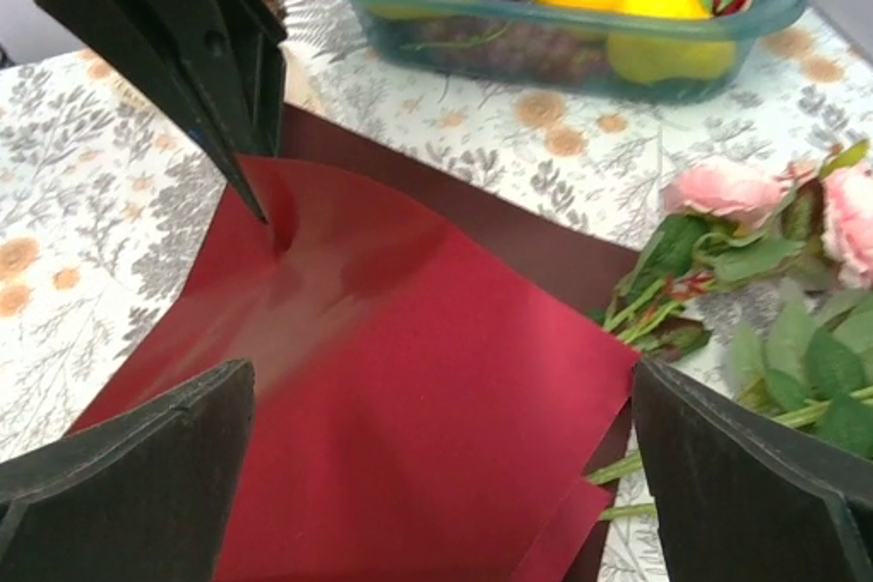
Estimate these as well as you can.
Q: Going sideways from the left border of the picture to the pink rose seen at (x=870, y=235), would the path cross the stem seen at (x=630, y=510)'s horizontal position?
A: Yes
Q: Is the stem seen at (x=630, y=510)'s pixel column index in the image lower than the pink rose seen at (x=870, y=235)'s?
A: Yes
